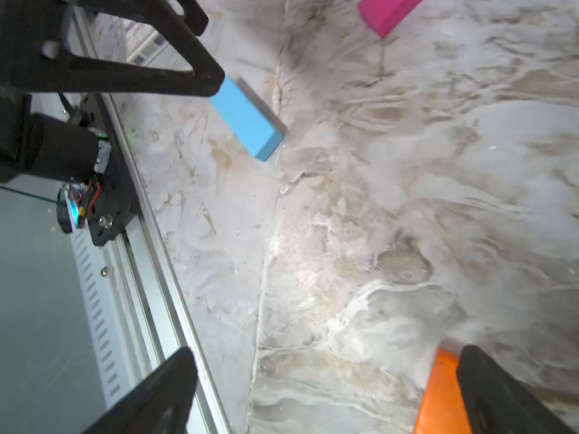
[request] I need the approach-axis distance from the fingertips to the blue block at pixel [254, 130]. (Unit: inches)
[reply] Around 6.7 inches forward.
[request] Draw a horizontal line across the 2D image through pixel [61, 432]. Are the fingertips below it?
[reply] No.
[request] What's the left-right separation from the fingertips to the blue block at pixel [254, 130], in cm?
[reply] Just about 6.5 centimeters left.
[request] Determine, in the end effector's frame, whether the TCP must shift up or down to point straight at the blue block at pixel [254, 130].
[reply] Shift up.
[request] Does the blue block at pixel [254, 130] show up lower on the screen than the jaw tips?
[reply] No.
